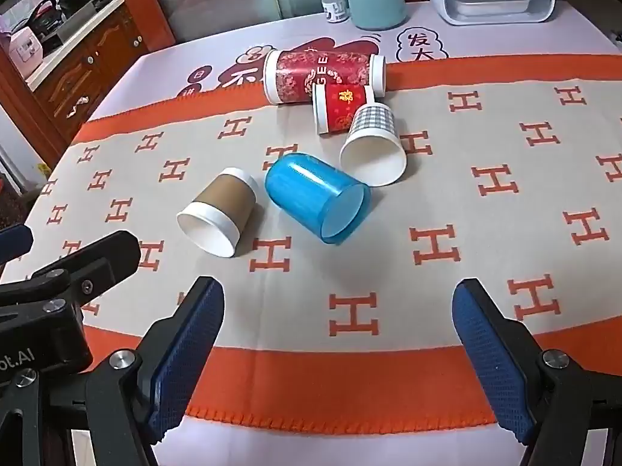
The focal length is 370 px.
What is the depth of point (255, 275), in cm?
39.1
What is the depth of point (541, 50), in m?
0.572
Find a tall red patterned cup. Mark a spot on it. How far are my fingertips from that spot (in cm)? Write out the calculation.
Where the fingertips would meet: pixel (340, 293), depth ≈ 12.9 cm
Tall red patterned cup: pixel (292, 72), depth ≈ 51.7 cm
Forward = object depth - fingertip depth = 51.7 - 12.9 = 38.8 cm
Right of the fingertips ≈ -6.7 cm
Down from the fingertips ≈ -21.0 cm
Total distance = √(forward² + right² + down²) = √(38.8² + (-6.7)² + (-21.0)²) = 44.6 cm
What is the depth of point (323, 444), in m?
0.267
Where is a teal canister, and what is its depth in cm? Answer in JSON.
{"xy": [376, 2], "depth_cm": 65.6}
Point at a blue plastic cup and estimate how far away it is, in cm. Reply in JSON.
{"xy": [326, 200], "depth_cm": 36.3}
